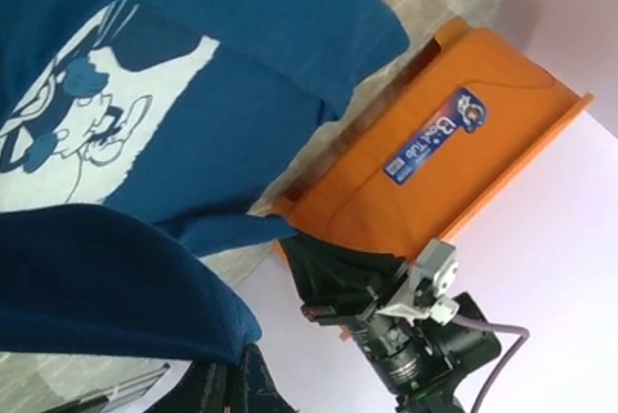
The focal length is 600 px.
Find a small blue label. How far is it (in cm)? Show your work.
Pixel: (465, 112)
Edge pixels: (396, 181), (478, 100)
Apparent size = √((478 − 396)² + (181 − 100)²) = 115 px
Real size ≈ 11.8 cm
Depth = focal length × real size / apparent size = 600 × 11.8 / 115 = 61.6 cm
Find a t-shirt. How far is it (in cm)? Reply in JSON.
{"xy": [134, 62], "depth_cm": 28.9}
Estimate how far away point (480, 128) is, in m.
0.621
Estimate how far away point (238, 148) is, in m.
0.473
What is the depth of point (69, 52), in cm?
25.0
